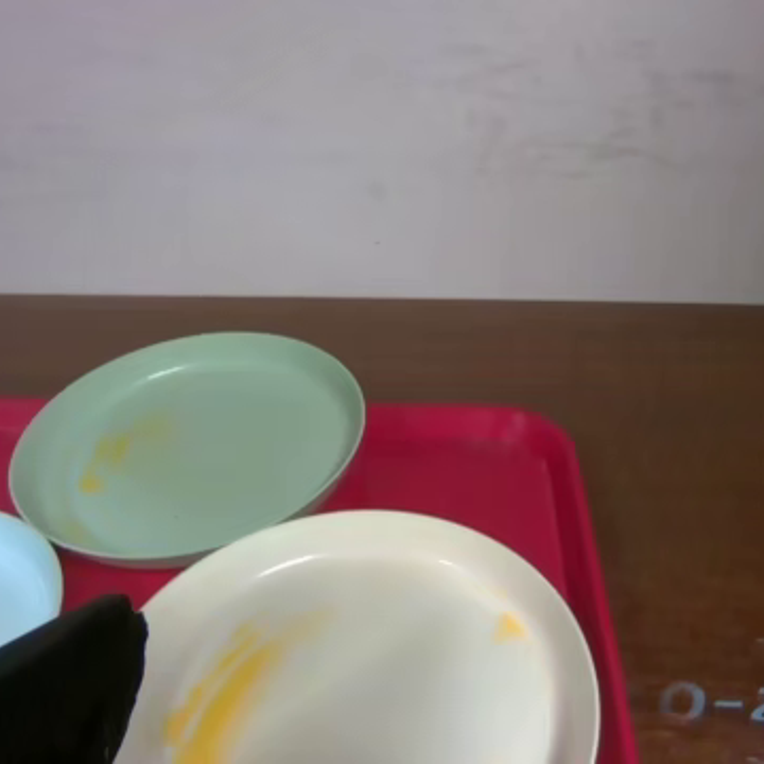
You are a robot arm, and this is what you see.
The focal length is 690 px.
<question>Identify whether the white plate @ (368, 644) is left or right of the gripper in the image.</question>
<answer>left</answer>
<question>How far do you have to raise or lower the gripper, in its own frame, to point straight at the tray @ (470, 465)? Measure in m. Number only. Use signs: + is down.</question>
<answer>0.143</answer>
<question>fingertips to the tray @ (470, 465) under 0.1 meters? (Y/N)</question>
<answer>N</answer>
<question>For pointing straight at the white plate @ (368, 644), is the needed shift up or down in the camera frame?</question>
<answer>down</answer>
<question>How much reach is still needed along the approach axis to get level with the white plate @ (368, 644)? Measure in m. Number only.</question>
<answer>0.146</answer>
